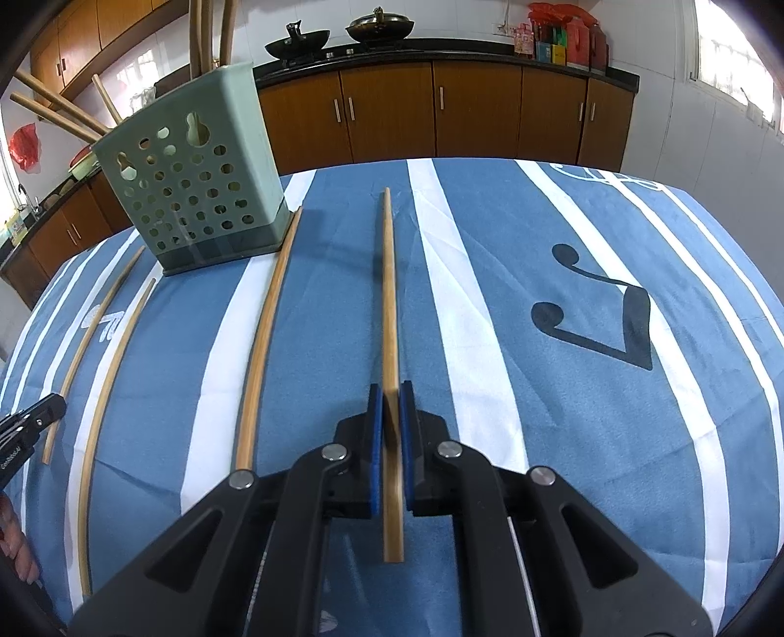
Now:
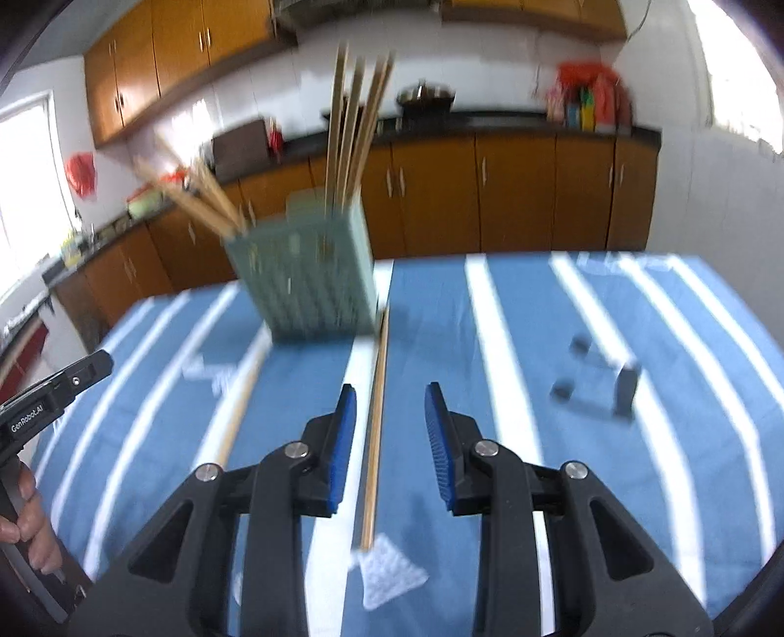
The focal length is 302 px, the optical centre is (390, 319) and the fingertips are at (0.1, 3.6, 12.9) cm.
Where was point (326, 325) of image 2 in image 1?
[215, 241]
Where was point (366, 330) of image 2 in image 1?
[264, 238]
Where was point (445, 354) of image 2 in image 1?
[370, 260]
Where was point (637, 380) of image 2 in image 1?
[648, 304]
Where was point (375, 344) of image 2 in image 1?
[277, 255]
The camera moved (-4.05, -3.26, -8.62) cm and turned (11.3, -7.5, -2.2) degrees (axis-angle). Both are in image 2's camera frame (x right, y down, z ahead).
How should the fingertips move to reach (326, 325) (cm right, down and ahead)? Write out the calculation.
Same point in image 1: (215, 241)
Lens distortion: too large to triangulate
Estimated depth: about 31.1 cm
Right of the camera: about -6.8 cm
Down from the camera: about 0.6 cm
From the fingertips = (right, down, depth) - fingertips = (-6.8, 0.6, 31.1) - (0.1, 3.6, 12.9) = (-6.9, -3.0, 18.2) cm
Would closing now pinch that exact spot? no
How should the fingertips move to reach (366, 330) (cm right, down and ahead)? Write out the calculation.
Same point in image 1: (264, 238)
Lens distortion: too large to triangulate
Estimated depth: about 31.4 cm
Right of the camera = (x - centre x) * depth / focal length = (366 - 390) * 31.4 / 302 = -2.5 cm
Down from the camera = (y - centre y) * depth / focal length = (330 - 319) * 31.4 / 302 = 1.1 cm
From the fingertips = (right, down, depth) - fingertips = (-2.5, 1.1, 31.4) - (0.1, 3.6, 12.9) = (-2.6, -2.5, 18.5) cm
Would closing now pinch that exact spot? no
